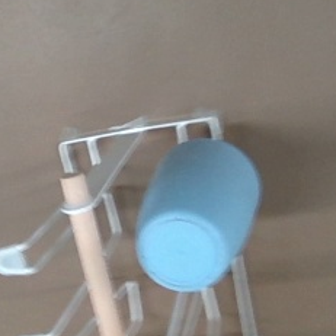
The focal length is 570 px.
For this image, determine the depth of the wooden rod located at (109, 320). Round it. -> 33 centimetres
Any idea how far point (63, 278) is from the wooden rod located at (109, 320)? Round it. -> 21 centimetres
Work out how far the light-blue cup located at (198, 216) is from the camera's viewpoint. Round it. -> 32 centimetres
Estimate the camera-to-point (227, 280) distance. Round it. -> 50 centimetres
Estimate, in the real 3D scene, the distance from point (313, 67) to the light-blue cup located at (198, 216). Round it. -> 18 centimetres
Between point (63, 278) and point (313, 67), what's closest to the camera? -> Point (313, 67)
